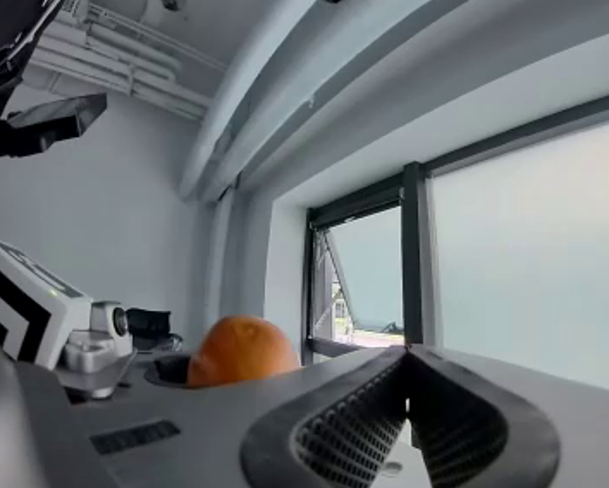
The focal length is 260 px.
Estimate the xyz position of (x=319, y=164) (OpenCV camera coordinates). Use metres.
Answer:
(0.057, -0.378, 1.231)

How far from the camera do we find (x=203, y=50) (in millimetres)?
2099

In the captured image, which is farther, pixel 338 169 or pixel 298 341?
pixel 298 341

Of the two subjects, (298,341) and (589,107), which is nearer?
(589,107)

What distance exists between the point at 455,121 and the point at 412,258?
1.831 feet

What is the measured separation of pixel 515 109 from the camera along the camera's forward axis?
1.794ft

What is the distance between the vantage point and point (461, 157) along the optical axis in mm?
835

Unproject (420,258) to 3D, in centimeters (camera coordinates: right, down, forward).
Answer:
(44.1, 6.5, 94.4)

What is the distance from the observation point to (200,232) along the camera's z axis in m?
2.46

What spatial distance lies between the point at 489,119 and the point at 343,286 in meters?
1.36

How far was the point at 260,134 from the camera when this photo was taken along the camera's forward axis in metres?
1.27

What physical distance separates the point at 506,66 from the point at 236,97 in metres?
1.01

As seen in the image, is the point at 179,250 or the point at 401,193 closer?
the point at 401,193

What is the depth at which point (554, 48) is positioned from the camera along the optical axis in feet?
1.04

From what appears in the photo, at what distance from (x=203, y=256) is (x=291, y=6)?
216.4 cm

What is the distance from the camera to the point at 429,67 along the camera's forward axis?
67.9 cm

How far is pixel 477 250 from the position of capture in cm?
81.0

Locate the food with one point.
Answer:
[243, 349]
